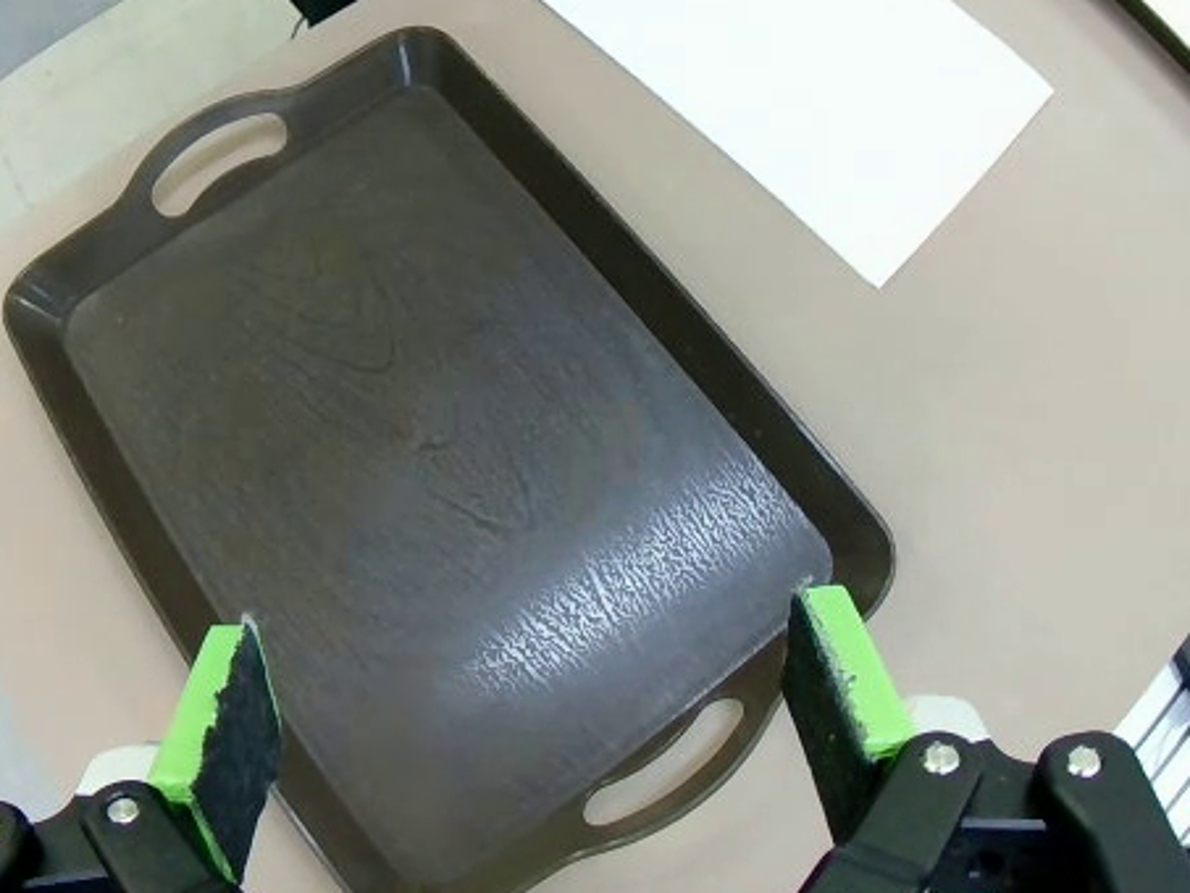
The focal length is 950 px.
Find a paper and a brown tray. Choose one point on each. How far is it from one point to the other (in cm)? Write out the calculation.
Paper: at (786, 35), depth: about 53.8 cm
Brown tray: at (384, 403), depth: about 46.1 cm
Gap in the image plane: about 31.8 cm
Depth gap = 53.8 - 46.1 = 7.7 cm
Distance = sqrt(gap in the image plane^2 + depth gap^2) = sqrt(31.8^2 + 7.7^2) = 32.7 cm
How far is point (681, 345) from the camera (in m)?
0.456
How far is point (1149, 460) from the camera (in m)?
0.428
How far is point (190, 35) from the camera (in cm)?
171.2
